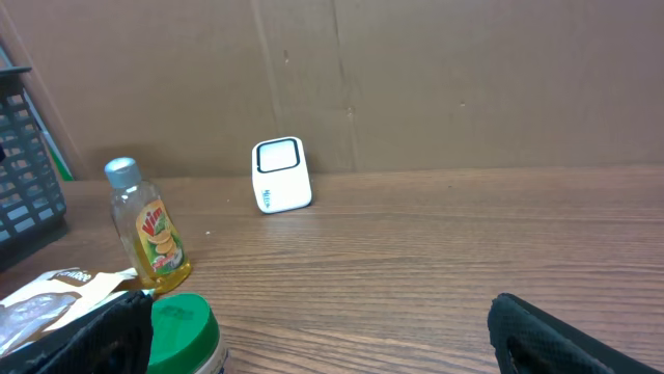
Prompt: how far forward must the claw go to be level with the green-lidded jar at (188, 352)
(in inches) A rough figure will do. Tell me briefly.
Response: About 3 inches.

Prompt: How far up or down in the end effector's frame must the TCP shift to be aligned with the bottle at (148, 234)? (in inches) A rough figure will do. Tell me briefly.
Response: The gripper should go 5 inches down.

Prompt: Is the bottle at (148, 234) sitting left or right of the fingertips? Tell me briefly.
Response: That's left.

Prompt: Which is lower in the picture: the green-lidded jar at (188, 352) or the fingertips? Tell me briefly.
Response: The green-lidded jar at (188, 352) is lower in the picture.

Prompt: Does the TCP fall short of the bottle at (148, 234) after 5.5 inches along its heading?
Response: Yep

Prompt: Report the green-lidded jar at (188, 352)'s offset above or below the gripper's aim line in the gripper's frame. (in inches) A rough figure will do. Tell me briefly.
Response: It's 5 inches down.

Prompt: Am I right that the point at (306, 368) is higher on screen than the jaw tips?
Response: Nope.

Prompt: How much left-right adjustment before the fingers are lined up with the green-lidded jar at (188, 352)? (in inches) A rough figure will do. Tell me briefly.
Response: Just about 4 inches to the left.

